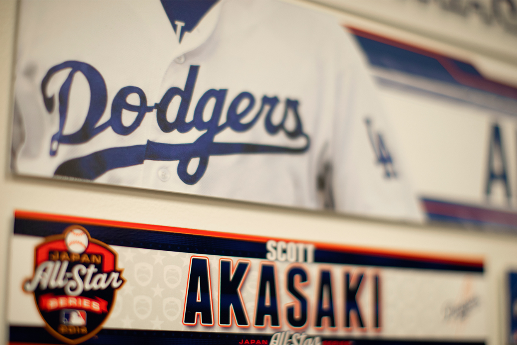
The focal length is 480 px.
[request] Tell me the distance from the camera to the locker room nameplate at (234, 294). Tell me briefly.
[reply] Depth: 43.0 cm.
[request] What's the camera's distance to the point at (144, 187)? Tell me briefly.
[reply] The depth is 41.7 cm.
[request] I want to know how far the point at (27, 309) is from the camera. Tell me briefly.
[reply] The depth is 37.6 cm.
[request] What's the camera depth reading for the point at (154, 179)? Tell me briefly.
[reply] About 42.0 cm from the camera.
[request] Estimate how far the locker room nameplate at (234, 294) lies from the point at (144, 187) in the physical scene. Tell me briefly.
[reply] About 12.4 cm apart.
